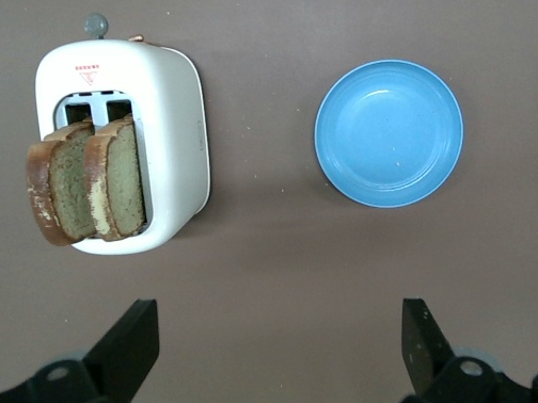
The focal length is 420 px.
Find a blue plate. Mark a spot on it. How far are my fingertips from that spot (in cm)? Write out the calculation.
Where the fingertips would meet: pixel (281, 307), depth: about 16.4 cm
Blue plate: pixel (388, 135), depth: about 56.5 cm
Ahead = object depth - fingertip depth = 56.5 - 16.4 = 40.1 cm
Right of the fingertips: about 12.0 cm
Down from the fingertips: about -8.4 cm
Straight-line distance = sqrt(ahead^2 + right^2 + down^2) = sqrt(40.1^2 + 12.0^2 + (-8.4)^2) = 42.7 cm
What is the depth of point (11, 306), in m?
0.605
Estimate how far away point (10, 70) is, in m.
0.555
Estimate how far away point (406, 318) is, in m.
0.145
